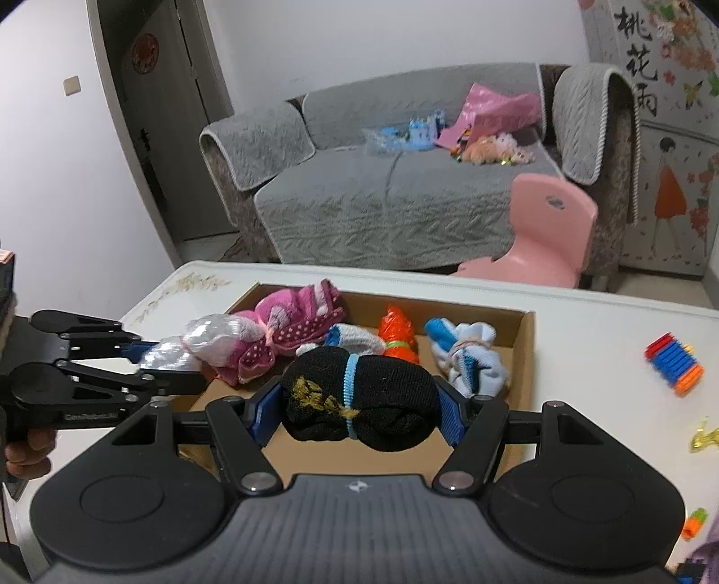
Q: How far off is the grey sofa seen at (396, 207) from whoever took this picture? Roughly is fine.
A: The camera is 103 cm from the grey sofa seen at (396, 207).
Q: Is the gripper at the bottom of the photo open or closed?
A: It is closed around a bundle, with its fingers held apart by it.
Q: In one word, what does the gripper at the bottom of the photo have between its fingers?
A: Socks
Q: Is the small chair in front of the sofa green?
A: No, the small chair is pink.
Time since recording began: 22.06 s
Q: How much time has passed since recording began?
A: 22.06 s have passed since recording began.
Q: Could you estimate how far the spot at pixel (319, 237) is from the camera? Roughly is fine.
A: Close to 124 cm.
